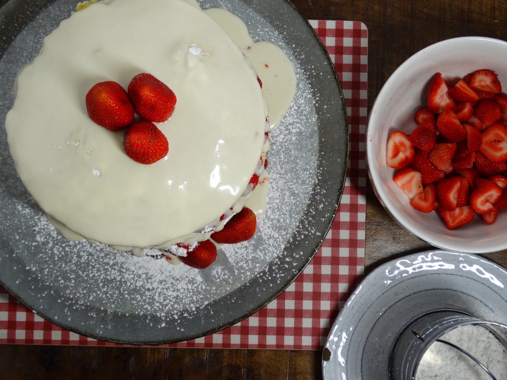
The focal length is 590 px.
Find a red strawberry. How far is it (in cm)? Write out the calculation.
Location: (109, 106)
Edge pixels: (93, 86), (126, 126)
Apparent span = √((126 - 93)² + (126 - 86)²) = 52 px
Physical span ≈ 3.6 cm
Distance from the camera = focal length × physical span / apparent span = 590 × 3.6 / 52 = 40.8 cm
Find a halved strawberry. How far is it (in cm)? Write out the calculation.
Location: (439, 95)
Edge pixels: (437, 73), (440, 111)
Apparent span = √((440 - 437)² + (111 - 73)²) = 38 px
Physical span ≈ 3.3 cm
Distance from the camera = focal length × physical span / apparent span = 590 × 3.3 / 38 = 51.2 cm
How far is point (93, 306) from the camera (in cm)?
52.3
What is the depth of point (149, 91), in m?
0.404
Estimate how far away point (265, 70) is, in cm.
52.4
